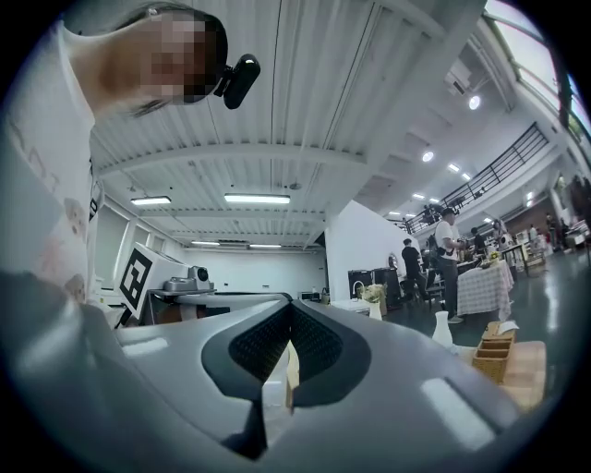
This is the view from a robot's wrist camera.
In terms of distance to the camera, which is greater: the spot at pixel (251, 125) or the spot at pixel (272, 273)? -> The spot at pixel (272, 273) lies farther out.
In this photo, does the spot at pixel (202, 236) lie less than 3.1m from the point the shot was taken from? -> no
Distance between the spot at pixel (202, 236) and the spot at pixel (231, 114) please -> Best guess: 4.54m.
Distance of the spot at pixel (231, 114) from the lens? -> I'd say 1.26m.
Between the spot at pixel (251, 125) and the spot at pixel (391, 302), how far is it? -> Around 4.40m.
